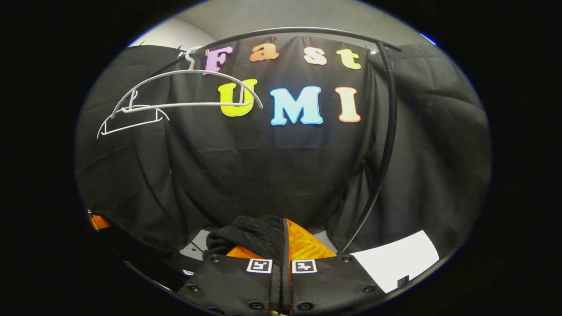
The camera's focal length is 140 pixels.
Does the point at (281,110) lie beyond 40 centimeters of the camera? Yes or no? yes
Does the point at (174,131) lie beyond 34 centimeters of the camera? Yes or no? yes
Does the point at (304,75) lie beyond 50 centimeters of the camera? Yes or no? yes
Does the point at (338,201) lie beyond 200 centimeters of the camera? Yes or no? no
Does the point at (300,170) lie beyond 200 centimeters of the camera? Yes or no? no
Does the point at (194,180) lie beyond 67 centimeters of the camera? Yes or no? yes
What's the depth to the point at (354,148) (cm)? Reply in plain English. Around 87 centimeters.
